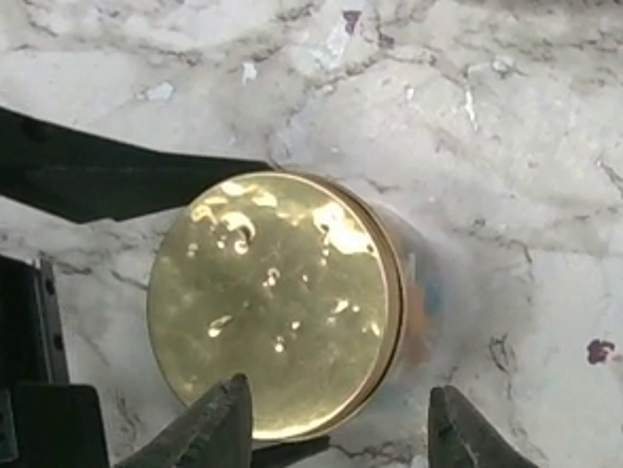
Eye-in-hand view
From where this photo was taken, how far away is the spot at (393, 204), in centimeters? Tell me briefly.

From the lens, the spot at (393, 204) is about 30.9 centimeters away.

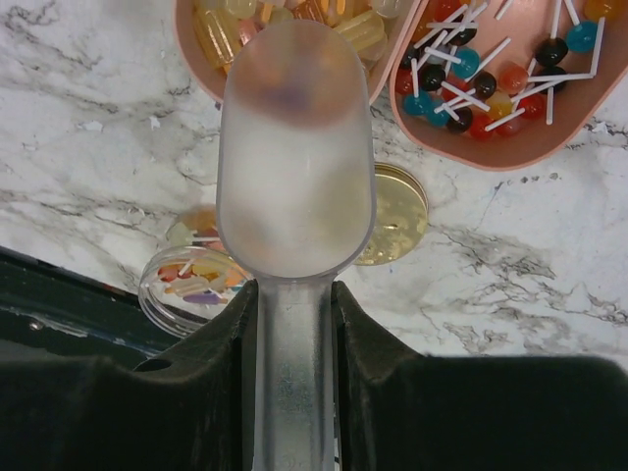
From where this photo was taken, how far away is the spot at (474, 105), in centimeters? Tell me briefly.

From the lens, the spot at (474, 105) is about 21.9 centimeters away.

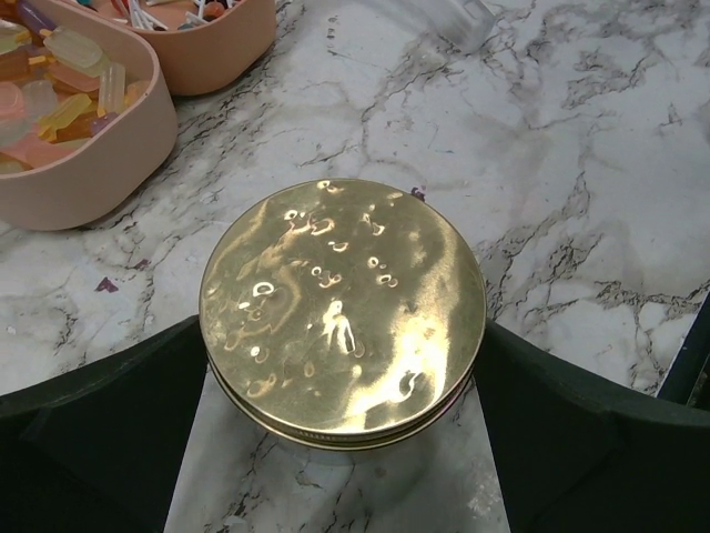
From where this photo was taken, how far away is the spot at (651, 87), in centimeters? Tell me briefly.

From the lens, the spot at (651, 87) is about 28.3 centimeters away.

